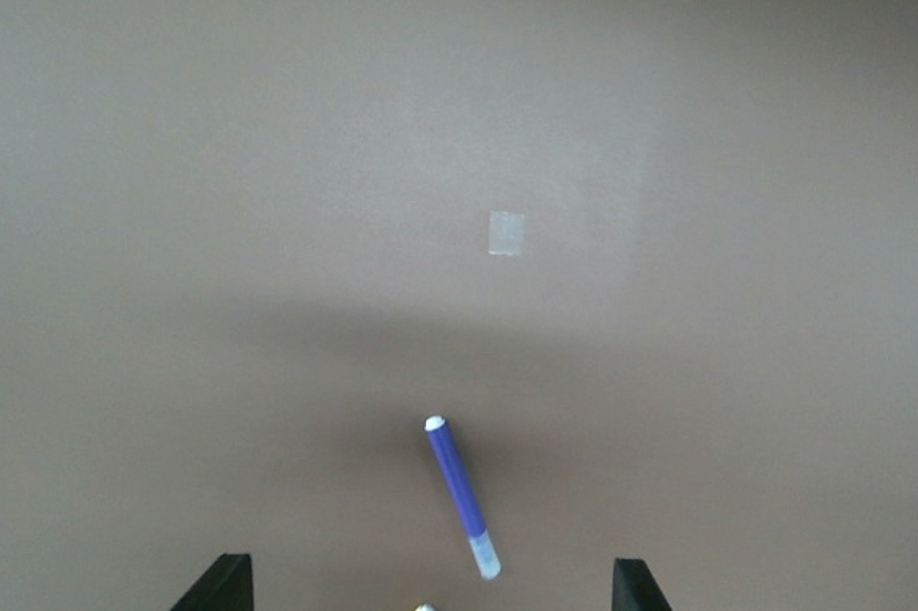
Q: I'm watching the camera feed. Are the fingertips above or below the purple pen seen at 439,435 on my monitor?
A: Below.
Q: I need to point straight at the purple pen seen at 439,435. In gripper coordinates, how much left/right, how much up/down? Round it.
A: Left 2cm; down 3cm.
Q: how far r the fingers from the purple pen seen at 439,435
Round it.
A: 28cm.
